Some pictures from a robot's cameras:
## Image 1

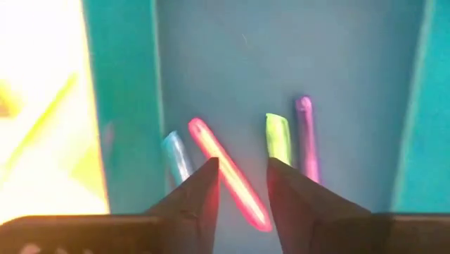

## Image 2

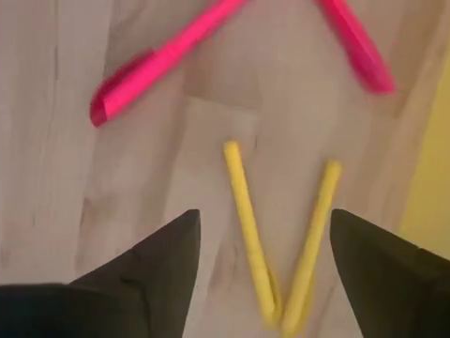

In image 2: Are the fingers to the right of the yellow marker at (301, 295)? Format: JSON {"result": false}
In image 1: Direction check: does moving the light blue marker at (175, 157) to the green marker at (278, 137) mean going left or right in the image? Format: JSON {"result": "right"}
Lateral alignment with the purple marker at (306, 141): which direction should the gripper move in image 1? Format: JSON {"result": "right"}
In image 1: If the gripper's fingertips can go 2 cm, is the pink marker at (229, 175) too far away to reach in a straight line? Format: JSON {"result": true}
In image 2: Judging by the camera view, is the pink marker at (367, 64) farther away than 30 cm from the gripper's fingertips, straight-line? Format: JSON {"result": false}
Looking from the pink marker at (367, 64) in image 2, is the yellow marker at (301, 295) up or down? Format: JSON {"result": "down"}
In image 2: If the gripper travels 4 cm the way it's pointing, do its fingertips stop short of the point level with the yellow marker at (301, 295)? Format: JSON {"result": true}
